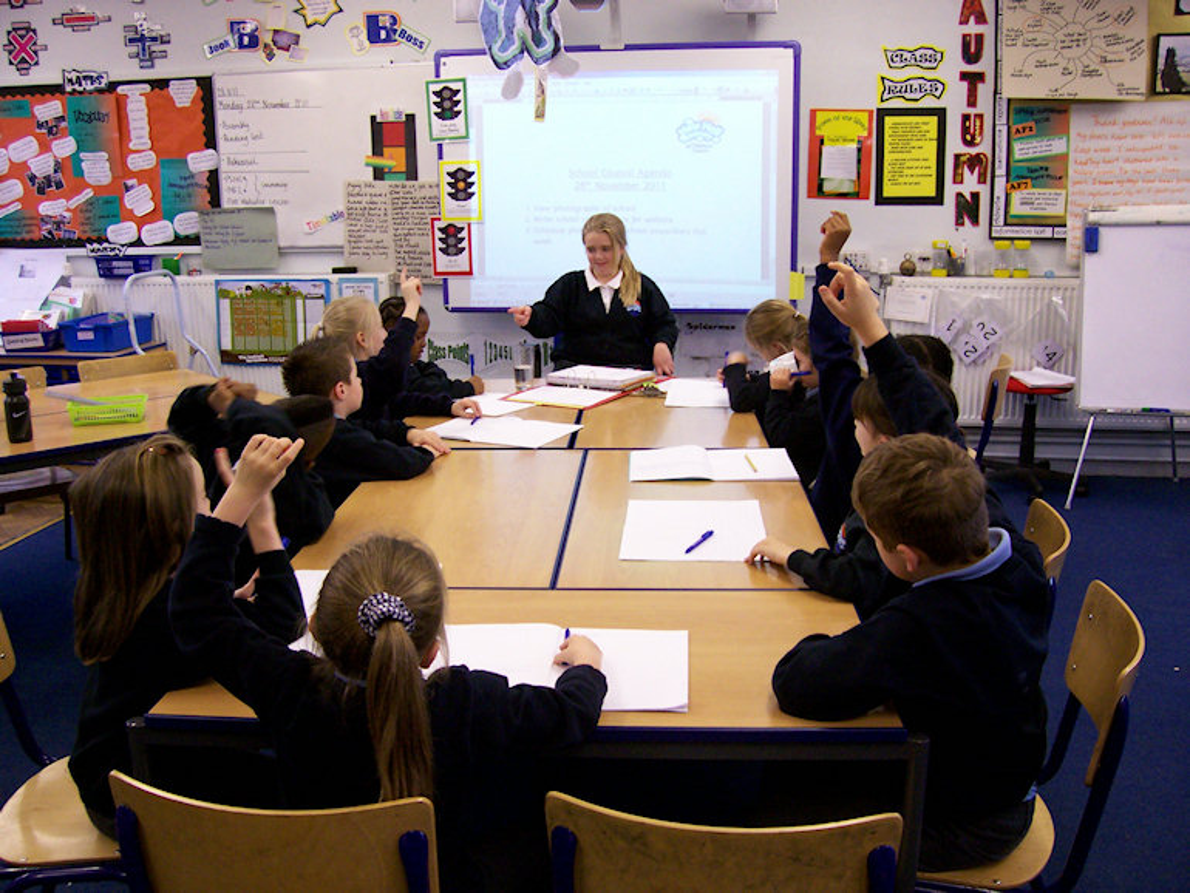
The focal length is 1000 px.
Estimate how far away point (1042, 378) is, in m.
4.67
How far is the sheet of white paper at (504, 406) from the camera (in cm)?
338.5
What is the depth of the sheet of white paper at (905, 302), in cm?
487.1
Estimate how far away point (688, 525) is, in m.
2.08
